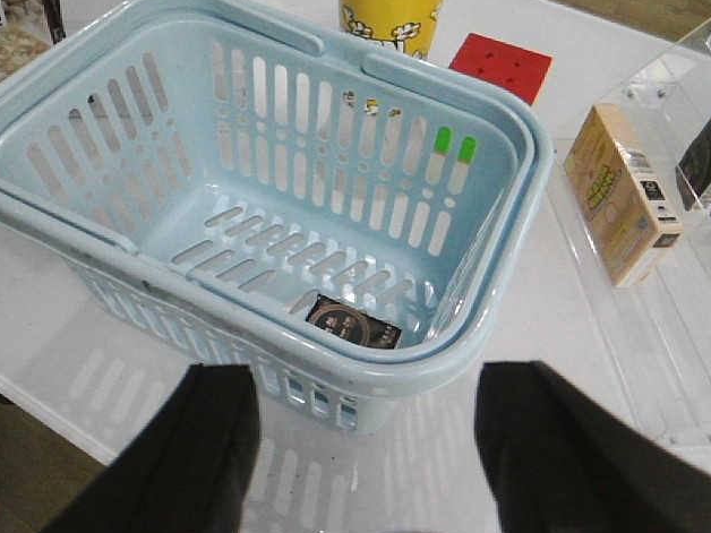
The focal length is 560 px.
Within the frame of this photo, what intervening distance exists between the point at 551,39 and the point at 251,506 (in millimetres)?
659

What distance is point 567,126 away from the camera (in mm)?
578

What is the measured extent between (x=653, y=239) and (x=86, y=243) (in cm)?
40.6

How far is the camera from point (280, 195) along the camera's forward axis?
1.693 feet

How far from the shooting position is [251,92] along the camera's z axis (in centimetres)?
44.0

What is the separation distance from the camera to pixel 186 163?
0.50 meters

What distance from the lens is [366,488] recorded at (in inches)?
15.63

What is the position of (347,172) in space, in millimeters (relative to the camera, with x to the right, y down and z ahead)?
(-7, -78, 458)

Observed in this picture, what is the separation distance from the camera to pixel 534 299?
496 millimetres

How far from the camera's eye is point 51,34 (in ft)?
1.74

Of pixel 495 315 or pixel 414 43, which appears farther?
pixel 414 43

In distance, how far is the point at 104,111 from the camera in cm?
39.8

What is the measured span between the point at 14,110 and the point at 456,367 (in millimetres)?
292

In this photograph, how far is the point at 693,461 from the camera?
421 mm

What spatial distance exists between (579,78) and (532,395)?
2.229 ft

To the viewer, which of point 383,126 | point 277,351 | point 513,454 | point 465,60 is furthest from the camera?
point 465,60

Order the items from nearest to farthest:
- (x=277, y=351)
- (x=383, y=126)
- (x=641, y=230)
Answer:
(x=277, y=351)
(x=383, y=126)
(x=641, y=230)

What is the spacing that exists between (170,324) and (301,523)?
162 millimetres

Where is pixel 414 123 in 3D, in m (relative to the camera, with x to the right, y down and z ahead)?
(0.044, -0.107, 0.414)

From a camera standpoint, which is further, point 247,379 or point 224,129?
point 224,129

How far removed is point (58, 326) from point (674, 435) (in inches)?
18.89

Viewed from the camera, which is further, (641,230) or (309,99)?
(641,230)

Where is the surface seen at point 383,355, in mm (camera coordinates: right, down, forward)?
(12, 40, 250)
